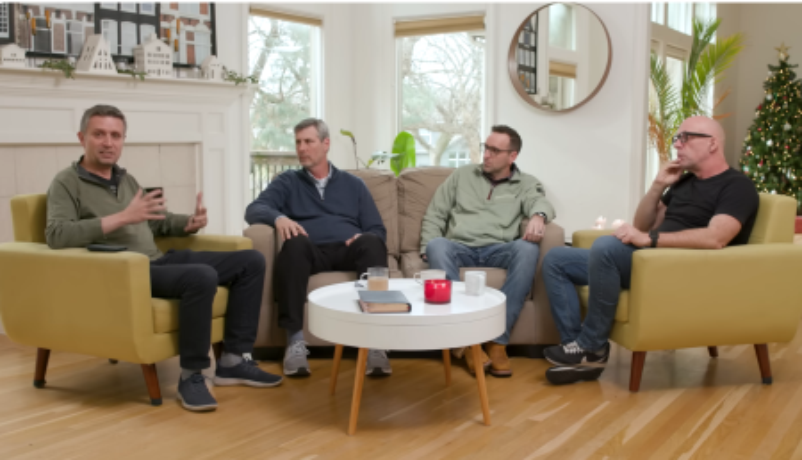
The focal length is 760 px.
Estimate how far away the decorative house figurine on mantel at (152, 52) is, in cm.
475.0
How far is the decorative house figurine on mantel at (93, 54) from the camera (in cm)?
440.2
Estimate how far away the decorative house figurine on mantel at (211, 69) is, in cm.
512.9
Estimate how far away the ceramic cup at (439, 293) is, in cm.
255.1
